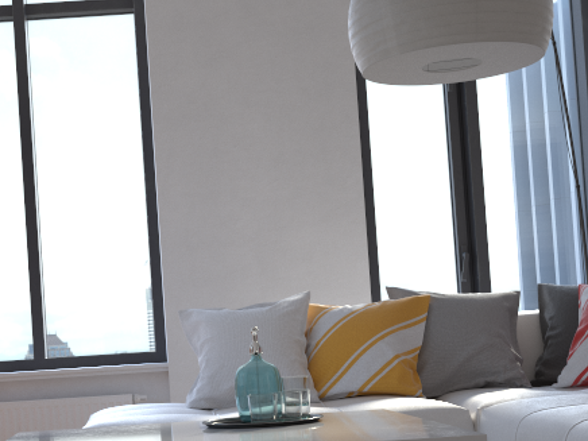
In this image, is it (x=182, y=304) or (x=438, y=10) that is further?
(x=182, y=304)

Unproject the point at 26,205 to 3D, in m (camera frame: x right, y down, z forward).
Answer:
(-1.37, -0.08, 6.05)

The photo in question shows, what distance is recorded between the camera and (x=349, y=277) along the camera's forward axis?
19.2 ft

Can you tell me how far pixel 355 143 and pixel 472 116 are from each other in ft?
2.53

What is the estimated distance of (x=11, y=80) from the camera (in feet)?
20.4

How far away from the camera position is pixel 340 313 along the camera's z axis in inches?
186

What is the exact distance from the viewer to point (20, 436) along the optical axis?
326cm

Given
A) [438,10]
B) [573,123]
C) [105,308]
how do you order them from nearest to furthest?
[438,10] → [105,308] → [573,123]

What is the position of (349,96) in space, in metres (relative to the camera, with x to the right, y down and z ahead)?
(0.26, -0.60, 5.96)

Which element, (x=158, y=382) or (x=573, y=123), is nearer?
(x=158, y=382)

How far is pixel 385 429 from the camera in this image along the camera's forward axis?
2.78m

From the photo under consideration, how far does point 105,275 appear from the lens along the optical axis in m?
6.18

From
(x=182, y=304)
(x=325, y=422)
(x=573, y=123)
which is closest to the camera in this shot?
(x=325, y=422)

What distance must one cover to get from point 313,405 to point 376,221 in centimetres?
207

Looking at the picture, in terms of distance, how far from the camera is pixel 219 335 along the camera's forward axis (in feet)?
15.3

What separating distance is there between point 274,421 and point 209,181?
2.84m

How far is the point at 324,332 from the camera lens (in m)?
4.69

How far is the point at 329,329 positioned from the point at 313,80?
167cm

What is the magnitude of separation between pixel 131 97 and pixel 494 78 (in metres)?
1.91

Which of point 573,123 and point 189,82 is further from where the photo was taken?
point 573,123

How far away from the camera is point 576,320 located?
15.7ft

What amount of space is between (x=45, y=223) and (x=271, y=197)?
123 centimetres

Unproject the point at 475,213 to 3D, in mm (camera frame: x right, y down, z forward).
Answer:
(920, -28, 6316)
